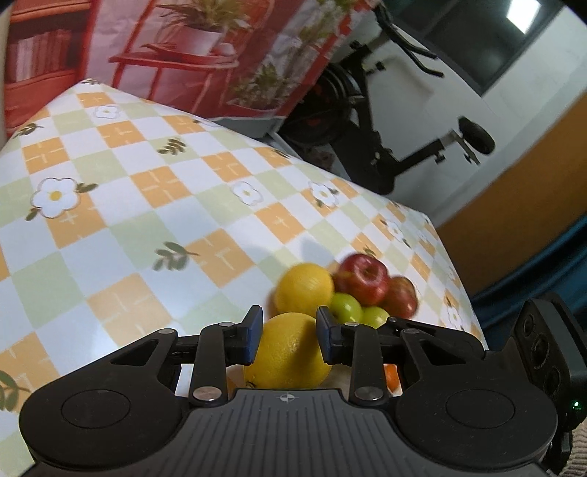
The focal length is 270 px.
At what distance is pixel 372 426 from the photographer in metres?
0.05

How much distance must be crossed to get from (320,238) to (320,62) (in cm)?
105.9

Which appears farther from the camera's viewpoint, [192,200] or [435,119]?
[435,119]

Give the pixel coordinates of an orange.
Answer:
[391, 376]

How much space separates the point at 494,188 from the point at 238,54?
0.98 metres

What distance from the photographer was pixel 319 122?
4.289 feet

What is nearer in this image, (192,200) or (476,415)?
(476,415)

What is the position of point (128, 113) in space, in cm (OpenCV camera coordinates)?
(-23.3, -19.6, 31.7)

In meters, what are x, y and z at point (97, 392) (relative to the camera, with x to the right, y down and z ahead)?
(-0.050, 0.037, 0.051)

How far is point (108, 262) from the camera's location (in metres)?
0.20

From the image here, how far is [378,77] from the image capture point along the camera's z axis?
1.28 m

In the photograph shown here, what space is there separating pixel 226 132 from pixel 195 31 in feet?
1.44

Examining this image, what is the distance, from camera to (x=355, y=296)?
11.89 inches

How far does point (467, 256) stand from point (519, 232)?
0.23 metres

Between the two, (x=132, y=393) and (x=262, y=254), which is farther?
(x=262, y=254)

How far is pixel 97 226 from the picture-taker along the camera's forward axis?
0.21 metres

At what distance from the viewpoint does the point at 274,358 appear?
147 millimetres

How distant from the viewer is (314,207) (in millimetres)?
421
